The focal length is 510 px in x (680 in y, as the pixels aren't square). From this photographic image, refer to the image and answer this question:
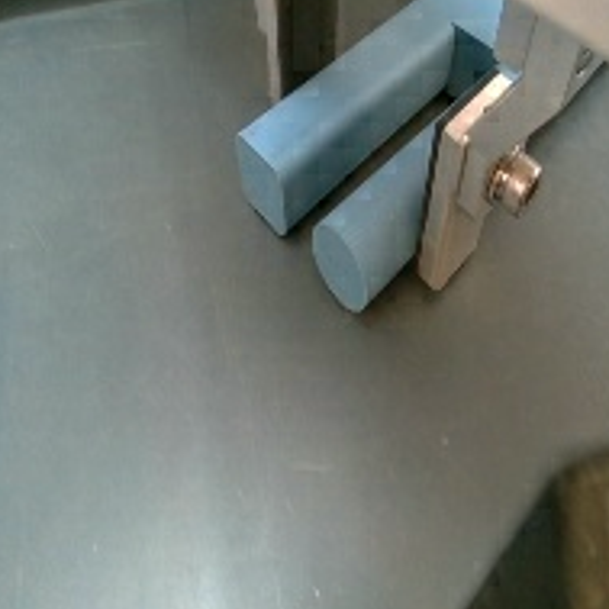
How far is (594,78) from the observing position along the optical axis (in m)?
0.176

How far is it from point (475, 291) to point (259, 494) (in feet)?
0.229

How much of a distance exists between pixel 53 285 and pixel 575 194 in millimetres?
155

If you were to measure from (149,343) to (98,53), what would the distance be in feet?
0.355

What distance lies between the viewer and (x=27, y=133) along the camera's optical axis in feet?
0.573

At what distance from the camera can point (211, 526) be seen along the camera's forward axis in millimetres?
111

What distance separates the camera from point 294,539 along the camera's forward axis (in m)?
0.109

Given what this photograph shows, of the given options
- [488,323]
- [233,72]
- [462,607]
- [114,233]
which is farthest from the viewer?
[233,72]

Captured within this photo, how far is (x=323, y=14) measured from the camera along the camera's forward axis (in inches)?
5.42

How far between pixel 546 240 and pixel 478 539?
0.235ft

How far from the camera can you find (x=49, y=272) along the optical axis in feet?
0.480

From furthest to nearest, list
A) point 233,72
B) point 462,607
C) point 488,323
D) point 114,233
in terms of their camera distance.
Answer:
point 233,72
point 114,233
point 488,323
point 462,607

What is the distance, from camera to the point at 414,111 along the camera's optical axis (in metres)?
0.157

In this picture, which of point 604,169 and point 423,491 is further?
point 604,169

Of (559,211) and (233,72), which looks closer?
(559,211)

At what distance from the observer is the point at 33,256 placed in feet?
0.490

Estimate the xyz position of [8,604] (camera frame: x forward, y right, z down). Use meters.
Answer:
(0.107, -0.060, 0.046)

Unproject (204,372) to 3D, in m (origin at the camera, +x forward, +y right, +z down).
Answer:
(0.129, -0.025, 0.013)

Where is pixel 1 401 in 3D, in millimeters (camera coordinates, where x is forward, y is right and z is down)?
(128, -74, 18)

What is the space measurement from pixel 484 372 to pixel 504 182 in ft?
0.130

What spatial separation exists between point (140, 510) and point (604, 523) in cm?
10.1

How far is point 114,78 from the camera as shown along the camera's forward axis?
0.613 feet

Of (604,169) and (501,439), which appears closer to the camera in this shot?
(501,439)
